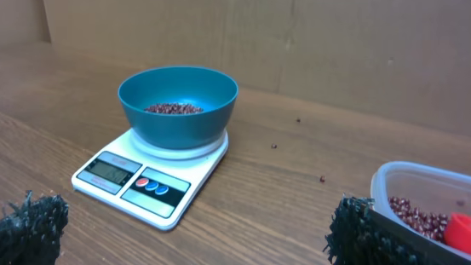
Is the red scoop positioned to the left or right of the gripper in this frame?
right

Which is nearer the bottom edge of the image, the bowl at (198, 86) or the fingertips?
the fingertips

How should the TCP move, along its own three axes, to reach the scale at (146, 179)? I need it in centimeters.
left 7.1 centimeters, down 15.2 centimeters, forward 20.7 centimeters

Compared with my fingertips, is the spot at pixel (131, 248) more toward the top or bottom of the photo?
bottom

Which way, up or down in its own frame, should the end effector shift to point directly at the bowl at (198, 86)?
down

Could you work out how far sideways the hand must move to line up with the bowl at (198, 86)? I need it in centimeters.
left 1.0 centimeters

